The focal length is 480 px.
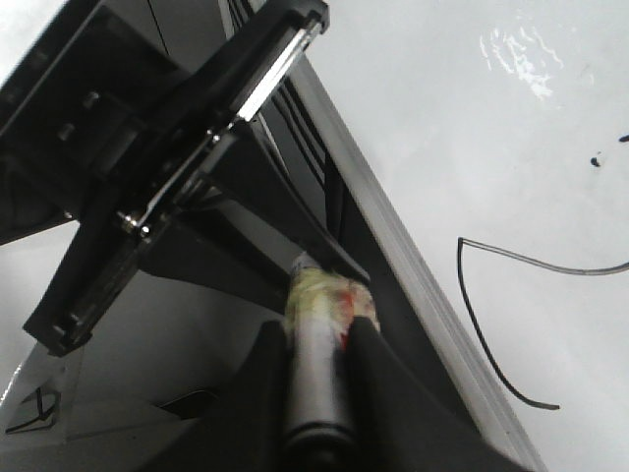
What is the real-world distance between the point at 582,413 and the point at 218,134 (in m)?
0.19

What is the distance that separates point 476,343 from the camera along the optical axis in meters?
0.25

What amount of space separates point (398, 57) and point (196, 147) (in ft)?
0.61

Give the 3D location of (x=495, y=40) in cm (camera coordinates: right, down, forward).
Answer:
(9.3, -9.6, 25.3)

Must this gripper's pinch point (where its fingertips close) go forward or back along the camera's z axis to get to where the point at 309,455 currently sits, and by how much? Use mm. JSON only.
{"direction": "back", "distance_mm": 39}

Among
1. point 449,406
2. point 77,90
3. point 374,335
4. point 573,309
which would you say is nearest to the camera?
point 374,335

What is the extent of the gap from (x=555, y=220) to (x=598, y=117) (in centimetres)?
4.9

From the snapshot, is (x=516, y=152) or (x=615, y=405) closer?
(x=615, y=405)

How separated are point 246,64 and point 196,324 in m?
1.13

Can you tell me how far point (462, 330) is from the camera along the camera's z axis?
0.833 feet

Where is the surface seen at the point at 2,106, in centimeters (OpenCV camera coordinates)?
(-9.7, -3.7, 14.9)

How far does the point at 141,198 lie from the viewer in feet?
0.52

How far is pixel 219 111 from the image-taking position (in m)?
0.16

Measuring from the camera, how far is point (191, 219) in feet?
0.54

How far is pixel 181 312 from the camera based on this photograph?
1.23 metres

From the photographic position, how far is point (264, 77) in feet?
0.54

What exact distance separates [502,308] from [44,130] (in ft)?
0.69

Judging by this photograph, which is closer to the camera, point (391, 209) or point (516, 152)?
point (516, 152)

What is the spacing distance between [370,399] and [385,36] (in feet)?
0.90

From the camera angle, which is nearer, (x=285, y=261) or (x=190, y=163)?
(x=190, y=163)

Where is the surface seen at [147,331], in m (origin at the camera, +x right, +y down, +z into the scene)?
(-0.427, 0.266, 1.211)

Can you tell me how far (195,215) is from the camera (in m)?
0.17

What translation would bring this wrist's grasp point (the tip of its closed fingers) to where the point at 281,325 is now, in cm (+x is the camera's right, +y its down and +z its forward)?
(-0.9, -0.9, -0.8)

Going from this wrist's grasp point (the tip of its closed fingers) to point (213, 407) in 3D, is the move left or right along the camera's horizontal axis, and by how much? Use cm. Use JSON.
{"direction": "left", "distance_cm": 1.7}

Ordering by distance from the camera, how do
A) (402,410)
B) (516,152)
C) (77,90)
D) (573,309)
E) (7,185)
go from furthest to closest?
1. (516,152)
2. (573,309)
3. (7,185)
4. (77,90)
5. (402,410)

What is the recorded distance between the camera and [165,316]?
1.23 m

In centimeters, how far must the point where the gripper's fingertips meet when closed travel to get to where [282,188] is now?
6.3
